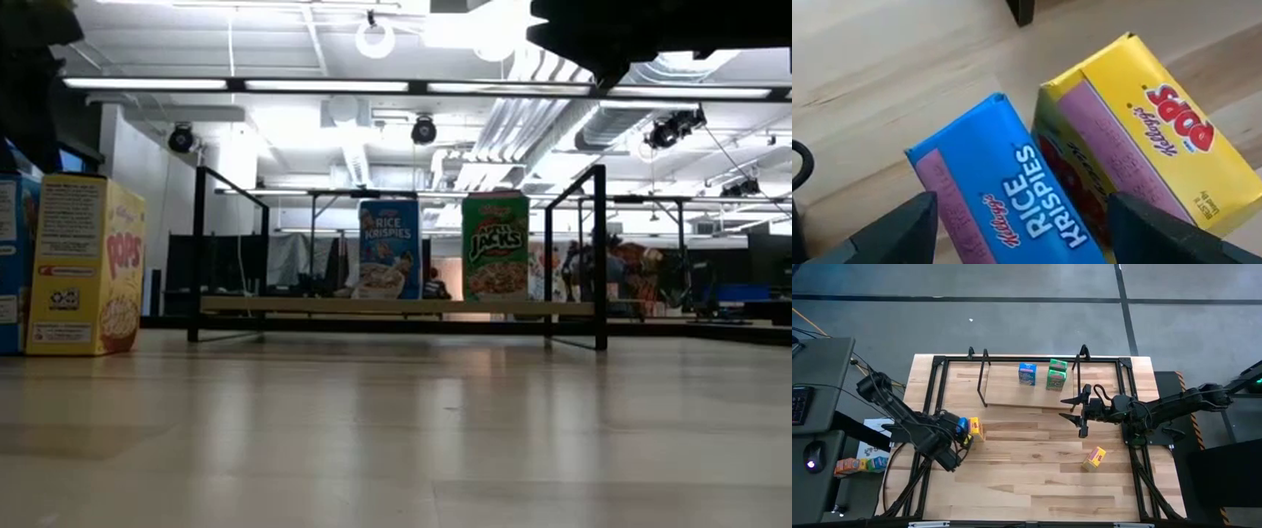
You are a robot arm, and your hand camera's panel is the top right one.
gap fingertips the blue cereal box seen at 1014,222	1.4 cm
